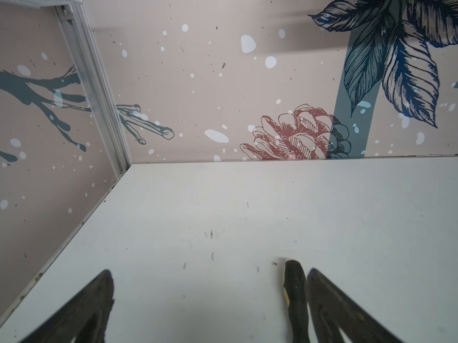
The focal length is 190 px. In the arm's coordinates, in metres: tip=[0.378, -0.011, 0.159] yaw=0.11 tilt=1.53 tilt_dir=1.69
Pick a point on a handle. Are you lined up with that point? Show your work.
Handle: at (295, 293)
Going straight down, the gripper lands: below the picture
Gap right in the picture ≈ 0.086 m
Gap up in the picture ≈ 0.060 m
Picture right, in the arm's axes = (cos(yaw), sin(yaw)) = (cos(0.11), sin(0.11)) = (0.994, 0.110)
Picture up, in the arm's axes = (-sin(yaw), cos(yaw)) = (-0.110, 0.994)
Move = gap right · picture right + gap up · picture up = 0.086 · (0.994, 0.110) + 0.060 · (-0.110, 0.994) = (0.079, 0.069) m
New position = tip + move = (0.378, -0.011) + (0.079, 0.069) = (0.457, 0.058) m
Length of the move = √(0.079² + 0.069²) = 0.105 m
Lined up (within 0.02 m)? 0.105 ≥ 0.02, so no
